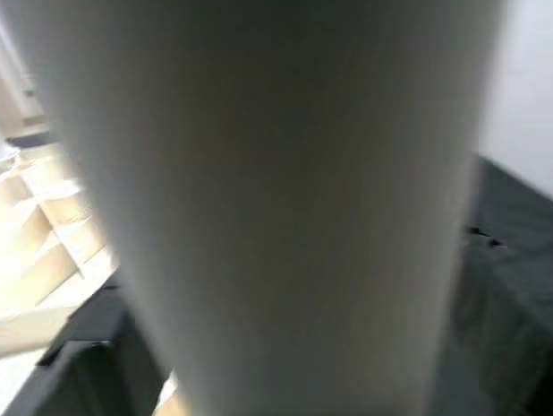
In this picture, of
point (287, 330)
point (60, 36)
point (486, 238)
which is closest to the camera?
point (60, 36)

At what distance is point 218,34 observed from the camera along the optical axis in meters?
0.036

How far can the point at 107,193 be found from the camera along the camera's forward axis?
5.0 centimetres

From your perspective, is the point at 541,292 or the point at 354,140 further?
the point at 541,292

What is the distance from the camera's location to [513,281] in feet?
0.214

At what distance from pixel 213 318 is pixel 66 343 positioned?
2.5 cm

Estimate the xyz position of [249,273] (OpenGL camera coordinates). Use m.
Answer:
(-0.004, -0.009, -0.051)

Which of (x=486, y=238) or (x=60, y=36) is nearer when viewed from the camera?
(x=60, y=36)

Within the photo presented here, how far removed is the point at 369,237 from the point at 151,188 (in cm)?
2.9

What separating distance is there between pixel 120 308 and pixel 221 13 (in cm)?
5.4

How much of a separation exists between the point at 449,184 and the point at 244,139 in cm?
2.9

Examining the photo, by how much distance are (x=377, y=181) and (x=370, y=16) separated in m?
0.019

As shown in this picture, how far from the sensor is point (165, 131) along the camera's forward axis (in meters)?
0.041

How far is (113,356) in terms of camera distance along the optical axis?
0.061 metres

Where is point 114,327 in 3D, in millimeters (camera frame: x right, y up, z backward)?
(-28, -20, -62)

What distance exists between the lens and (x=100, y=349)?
5.9 centimetres

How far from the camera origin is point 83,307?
6.9 centimetres

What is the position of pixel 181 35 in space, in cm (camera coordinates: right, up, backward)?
(-0.9, 1.7, -3.6)

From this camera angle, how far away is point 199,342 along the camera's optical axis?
62mm

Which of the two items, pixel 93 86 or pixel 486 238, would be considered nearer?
pixel 93 86

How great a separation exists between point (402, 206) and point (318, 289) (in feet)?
0.054

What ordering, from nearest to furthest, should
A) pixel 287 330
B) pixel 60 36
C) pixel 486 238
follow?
1. pixel 60 36
2. pixel 287 330
3. pixel 486 238

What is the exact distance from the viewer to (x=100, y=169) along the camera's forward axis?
0.047 metres
